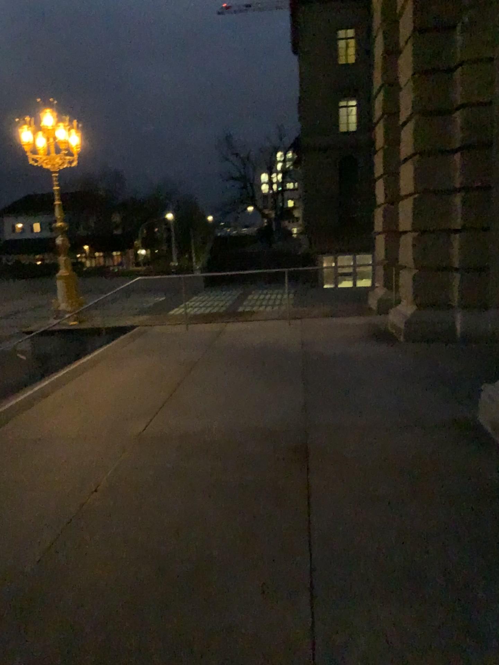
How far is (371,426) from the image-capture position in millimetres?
4332

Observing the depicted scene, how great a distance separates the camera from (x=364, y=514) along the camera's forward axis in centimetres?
302

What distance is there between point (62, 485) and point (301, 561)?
68.1 inches

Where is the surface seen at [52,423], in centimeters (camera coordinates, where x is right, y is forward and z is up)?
(-171, 482, -85)

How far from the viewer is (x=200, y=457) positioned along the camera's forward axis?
3.92 meters

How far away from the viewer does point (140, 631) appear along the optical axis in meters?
2.23

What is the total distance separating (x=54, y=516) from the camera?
3184 mm

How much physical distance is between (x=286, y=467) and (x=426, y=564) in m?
1.27

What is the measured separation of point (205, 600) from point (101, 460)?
5.90 feet

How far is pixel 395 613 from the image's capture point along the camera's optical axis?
2.26 meters

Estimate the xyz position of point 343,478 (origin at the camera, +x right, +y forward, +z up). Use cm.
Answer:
(59, 348, -96)

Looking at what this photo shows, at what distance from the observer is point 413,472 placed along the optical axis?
3492 mm

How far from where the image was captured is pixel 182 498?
10.9ft

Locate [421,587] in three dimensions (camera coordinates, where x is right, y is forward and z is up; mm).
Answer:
(749, 2406, -1137)

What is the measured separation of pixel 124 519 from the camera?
10.2 feet

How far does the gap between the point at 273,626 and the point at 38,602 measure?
3.42ft
